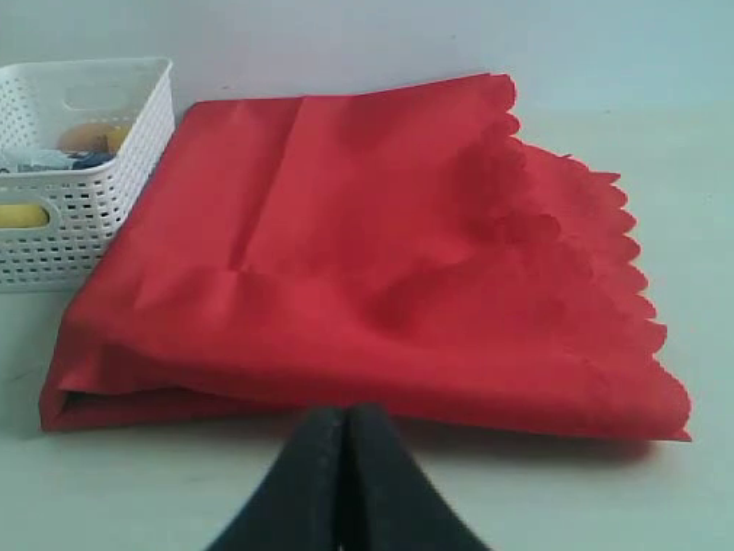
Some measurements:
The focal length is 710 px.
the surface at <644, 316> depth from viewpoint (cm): 41.8
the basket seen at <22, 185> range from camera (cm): 42.0
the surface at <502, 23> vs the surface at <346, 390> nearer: surface at <346, 390>
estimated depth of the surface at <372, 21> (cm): 62.9
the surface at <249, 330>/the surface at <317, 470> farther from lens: surface at <249, 330>
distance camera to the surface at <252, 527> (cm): 8.0
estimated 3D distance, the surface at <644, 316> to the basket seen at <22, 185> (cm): 37.0
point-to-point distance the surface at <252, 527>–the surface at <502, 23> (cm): 62.2
